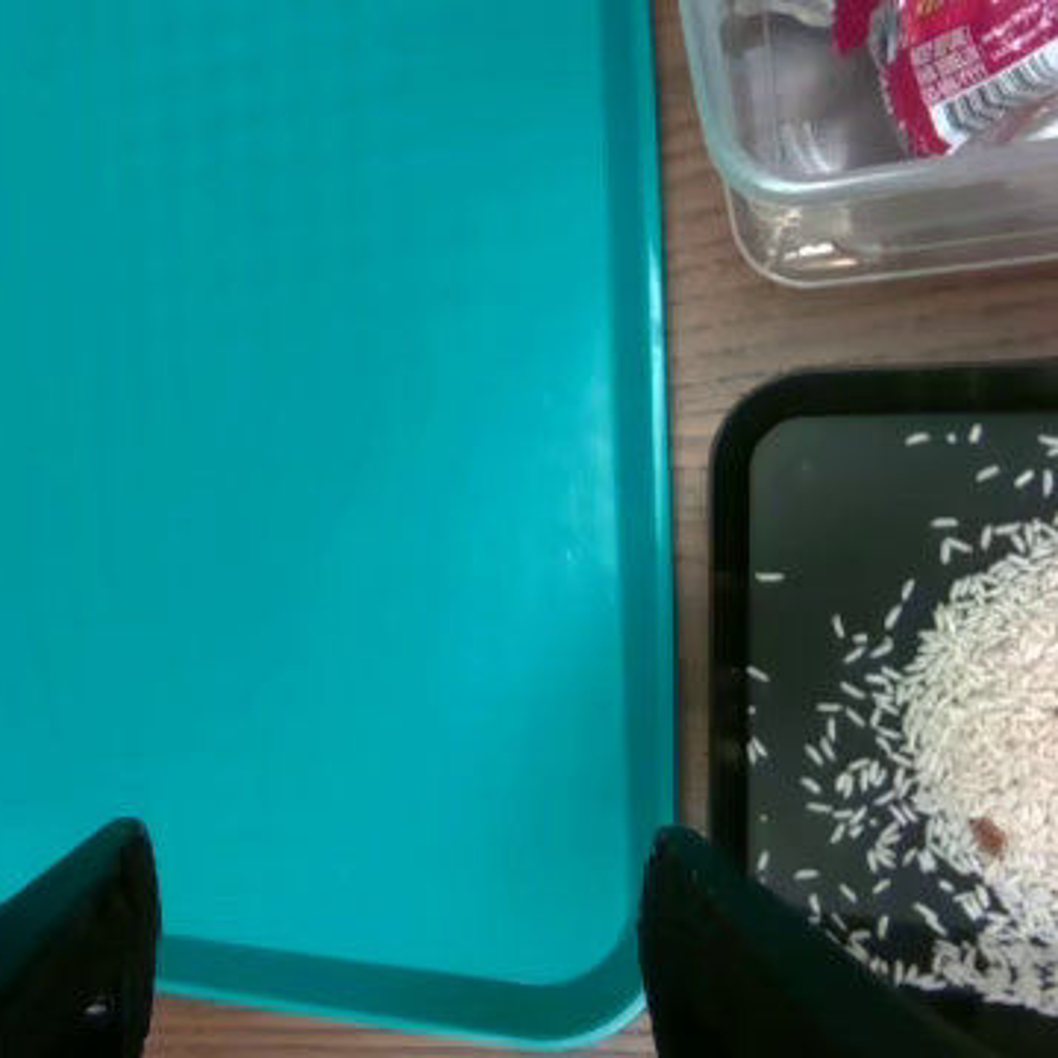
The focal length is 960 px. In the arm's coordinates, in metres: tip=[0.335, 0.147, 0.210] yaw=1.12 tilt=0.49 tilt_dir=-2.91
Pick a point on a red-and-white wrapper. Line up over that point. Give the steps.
Red-and-white wrapper: at (980, 57)
Going straight down, the gripper lands at: (619, 602)
Offset right in the image ~ 0.084 m
Offset up in the image ~ 0.135 m
Image right, in the arm's axes = (cos(yaw), sin(yaw)) = (cos(1.12), sin(1.12)) = (0.436, 0.900)
Image up, in the arm's axes = (-sin(yaw), cos(yaw)) = (-0.900, 0.436)
Move = offset right * image right + offset up * image up = 0.084 * (0.436, 0.900) + 0.135 * (-0.900, 0.436) = (-0.085, 0.134) m
Goal = tip + move = (0.335, 0.147) + (-0.085, 0.134) = (0.250, 0.281) m
Length of the move = sqrt((-0.085)**2 + 0.134**2) = 0.159 m
Lined up already (within 0.02 m)? 0.159 >= 0.02, so no
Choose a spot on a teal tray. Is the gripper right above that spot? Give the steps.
Teal tray: at (268, 263)
Going straight down, the gripper lands at: (619, 602)
Offset right in the image ~ -0.122 m
Offset up in the image ~ 0.113 m
Image right, in the arm's axes = (cos(yaw), sin(yaw)) = (cos(1.12), sin(1.12)) = (0.436, 0.900)
Image up, in the arm's axes = (-sin(yaw), cos(yaw)) = (-0.900, 0.436)
Move = offset right * image right + offset up * image up = -0.122 * (0.436, 0.900) + 0.113 * (-0.900, 0.436) = (-0.155, -0.061) m
Goal = tip + move = (0.335, 0.147) + (-0.155, -0.061) = (0.180, 0.086) m
Length of the move = sqrt((-0.155)**2 + (-0.061)**2) = 0.167 m
Lined up (within 0.02 m)? 0.167 >= 0.02, so no
